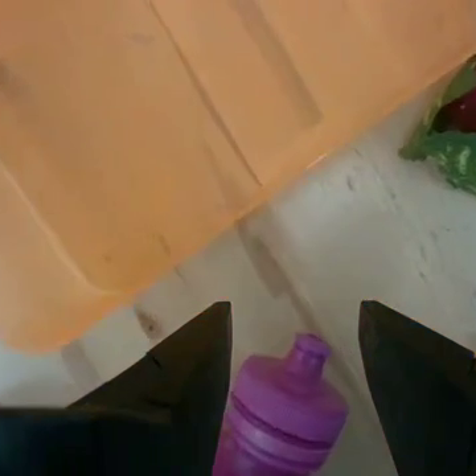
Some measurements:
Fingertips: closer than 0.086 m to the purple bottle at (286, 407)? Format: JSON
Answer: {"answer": true}
